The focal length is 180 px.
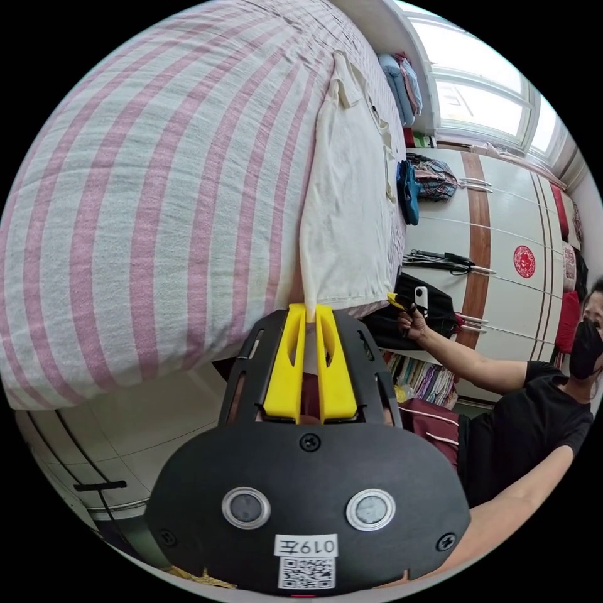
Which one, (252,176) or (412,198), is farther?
(412,198)

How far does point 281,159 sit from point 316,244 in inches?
3.94

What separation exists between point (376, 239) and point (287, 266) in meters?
0.35

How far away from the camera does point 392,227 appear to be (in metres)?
0.62

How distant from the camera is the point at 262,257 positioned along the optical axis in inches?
5.66

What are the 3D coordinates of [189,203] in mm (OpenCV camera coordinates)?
(-69, -62, 83)

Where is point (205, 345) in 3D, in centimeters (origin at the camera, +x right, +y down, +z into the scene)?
(-7.5, 3.1, 12.0)

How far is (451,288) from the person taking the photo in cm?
132.6

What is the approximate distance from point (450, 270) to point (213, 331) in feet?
6.24

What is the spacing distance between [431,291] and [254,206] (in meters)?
1.67

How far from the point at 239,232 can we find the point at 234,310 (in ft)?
0.20

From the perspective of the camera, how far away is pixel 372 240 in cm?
38.4

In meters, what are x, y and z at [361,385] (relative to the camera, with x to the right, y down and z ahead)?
(0.025, 0.034, 0.068)

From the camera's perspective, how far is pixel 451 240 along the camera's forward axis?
1.27 meters

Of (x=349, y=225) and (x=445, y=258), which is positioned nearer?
(x=349, y=225)

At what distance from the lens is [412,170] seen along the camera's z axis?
0.67 m

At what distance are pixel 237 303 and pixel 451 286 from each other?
189.6cm

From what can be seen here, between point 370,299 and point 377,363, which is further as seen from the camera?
point 370,299

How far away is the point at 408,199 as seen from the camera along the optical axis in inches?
26.37

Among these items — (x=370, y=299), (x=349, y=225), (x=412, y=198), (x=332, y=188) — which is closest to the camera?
(x=332, y=188)

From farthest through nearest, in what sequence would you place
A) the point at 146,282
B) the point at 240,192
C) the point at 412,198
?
the point at 412,198, the point at 240,192, the point at 146,282

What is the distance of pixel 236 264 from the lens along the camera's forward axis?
4.89 inches

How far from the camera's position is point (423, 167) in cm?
114.8
